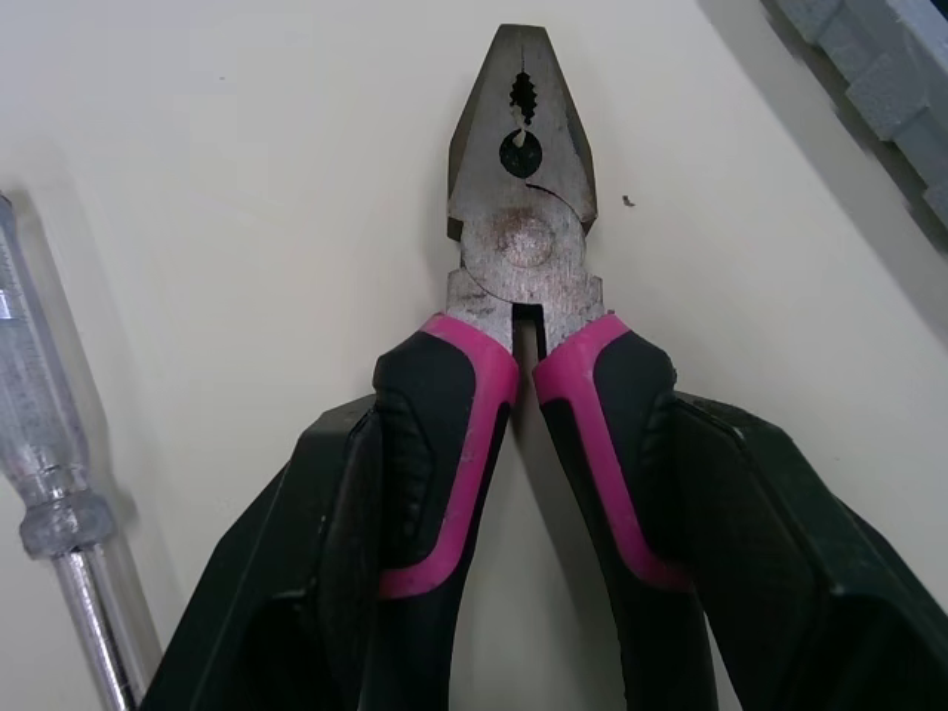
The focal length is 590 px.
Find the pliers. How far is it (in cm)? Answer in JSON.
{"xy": [522, 181], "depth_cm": 10.4}
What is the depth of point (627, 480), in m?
0.080
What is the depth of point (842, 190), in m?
0.116
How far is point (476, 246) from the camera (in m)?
0.096
